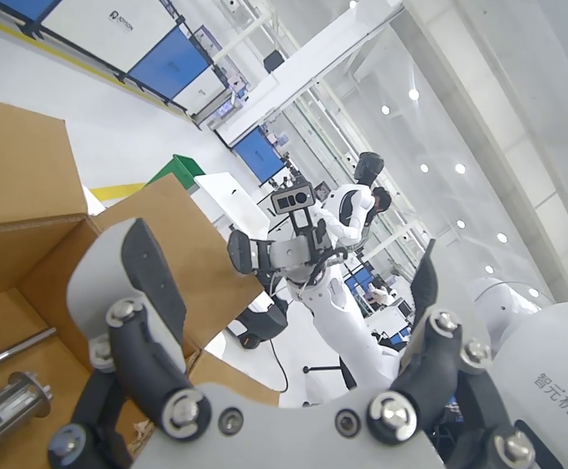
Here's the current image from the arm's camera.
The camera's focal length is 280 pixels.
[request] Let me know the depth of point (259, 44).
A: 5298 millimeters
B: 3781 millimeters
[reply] A
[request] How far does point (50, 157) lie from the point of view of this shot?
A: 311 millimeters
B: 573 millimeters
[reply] A
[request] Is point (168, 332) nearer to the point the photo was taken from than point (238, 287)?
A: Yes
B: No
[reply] A
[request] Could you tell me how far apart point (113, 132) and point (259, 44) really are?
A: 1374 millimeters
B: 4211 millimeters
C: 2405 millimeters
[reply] B
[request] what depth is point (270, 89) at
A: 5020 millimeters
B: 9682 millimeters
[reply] A
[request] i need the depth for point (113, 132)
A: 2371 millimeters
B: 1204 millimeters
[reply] A
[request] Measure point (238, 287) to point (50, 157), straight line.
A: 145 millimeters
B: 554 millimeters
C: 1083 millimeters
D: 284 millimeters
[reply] D
